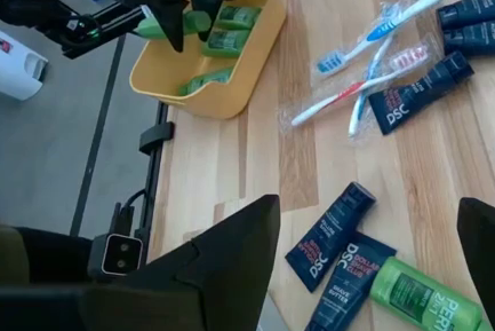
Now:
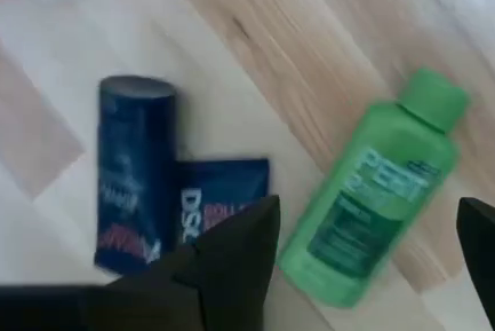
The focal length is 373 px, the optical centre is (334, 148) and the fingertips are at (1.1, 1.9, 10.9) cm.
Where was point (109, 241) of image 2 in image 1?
[302, 247]
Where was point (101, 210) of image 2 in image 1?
[313, 230]
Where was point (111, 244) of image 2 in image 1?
[302, 249]
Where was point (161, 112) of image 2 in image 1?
[367, 204]
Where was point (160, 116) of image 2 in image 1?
[365, 205]
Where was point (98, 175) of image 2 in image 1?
[325, 215]
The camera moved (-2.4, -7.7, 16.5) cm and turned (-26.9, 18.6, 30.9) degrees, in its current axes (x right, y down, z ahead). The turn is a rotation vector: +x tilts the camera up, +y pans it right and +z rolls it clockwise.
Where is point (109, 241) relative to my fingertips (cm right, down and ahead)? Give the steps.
In image 1: (302, 247)
Lens distortion: small
Corrected for the turn = (302, 247) rotated by (26.9, -18.6, -30.9) degrees = (190, 113)
Shift in y = 113 - 241 = -128 px
Pixels from centre = 113 - 148 = -35 px
Depth = (focal length * move down - pixels from centre * move ahead) / shift = (373 * (-7.7) - (-35) * 16.5) / (-128) = (-2872.1 - (-577.5)) / (-128) = -2294.6 / (-128) = 17.9 cm
Right of the camera: about -11.0 cm
Down from the camera: about 4.5 cm
From the fingertips = (right, down, depth) - fingertips = (-11.0, 4.5, 17.9) - (1.1, 1.9, 10.9) = (-12.1, 2.6, 7.0) cm
Between the fingers? no
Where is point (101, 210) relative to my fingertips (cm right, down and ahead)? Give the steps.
In image 1: (313, 230)
Lens distortion: small
Corrected for the turn = (313, 230) rotated by (26.9, -18.6, -30.9) degrees = (189, 92)
Shift in y = 92 - 210 = -118 px
Pixels from centre = 92 - 148 = -56 px
Depth = (focal length * move down - pixels from centre * move ahead) / shift = (373 * (-7.7) - (-56) * 16.5) / (-118) = (-2872.1 - (-924)) / (-118) = -1948.1 / (-118) = 16.5 cm
Right of the camera: about -10.5 cm
Down from the camera: about 2.8 cm
From the fingertips = (right, down, depth) - fingertips = (-10.5, 2.8, 16.5) - (1.1, 1.9, 10.9) = (-11.6, 0.9, 5.6) cm
Between the fingers? no
